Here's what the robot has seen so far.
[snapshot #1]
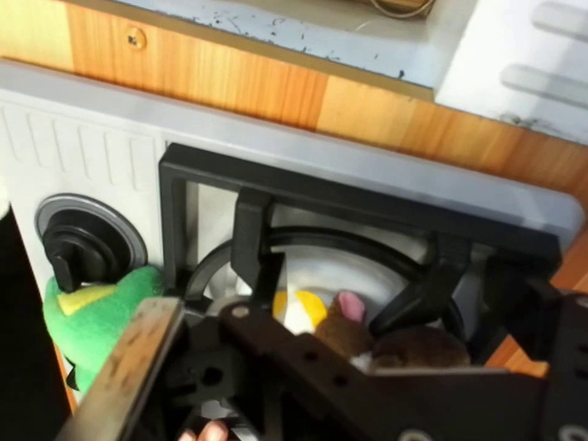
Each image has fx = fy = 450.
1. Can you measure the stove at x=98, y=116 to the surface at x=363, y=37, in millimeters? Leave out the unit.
104
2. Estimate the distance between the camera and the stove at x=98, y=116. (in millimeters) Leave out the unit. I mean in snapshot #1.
158
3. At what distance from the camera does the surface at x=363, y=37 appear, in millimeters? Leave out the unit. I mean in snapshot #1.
179
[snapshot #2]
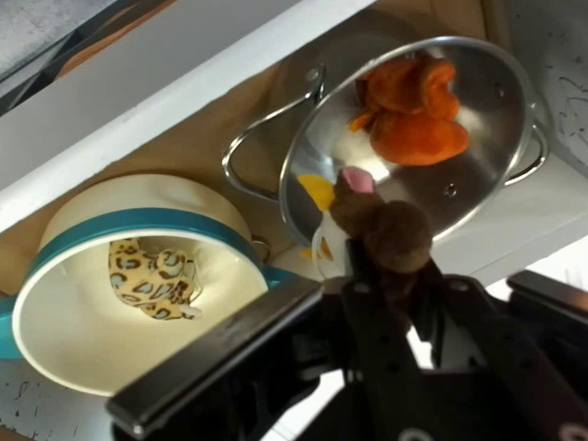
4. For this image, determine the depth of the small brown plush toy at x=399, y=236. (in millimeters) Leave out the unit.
140
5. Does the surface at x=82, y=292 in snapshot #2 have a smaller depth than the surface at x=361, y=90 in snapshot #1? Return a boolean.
False
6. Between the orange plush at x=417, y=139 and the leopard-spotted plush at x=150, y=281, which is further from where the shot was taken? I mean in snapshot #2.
leopard-spotted plush
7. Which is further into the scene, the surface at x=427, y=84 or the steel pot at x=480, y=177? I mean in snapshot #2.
steel pot at x=480, y=177
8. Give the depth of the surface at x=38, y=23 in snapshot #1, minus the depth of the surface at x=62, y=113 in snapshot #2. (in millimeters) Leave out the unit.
-28
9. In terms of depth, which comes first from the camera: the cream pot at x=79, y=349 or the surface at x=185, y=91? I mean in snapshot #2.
surface at x=185, y=91
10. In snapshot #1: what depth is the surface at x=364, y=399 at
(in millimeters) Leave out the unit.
78
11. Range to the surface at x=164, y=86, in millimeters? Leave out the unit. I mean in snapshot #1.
163
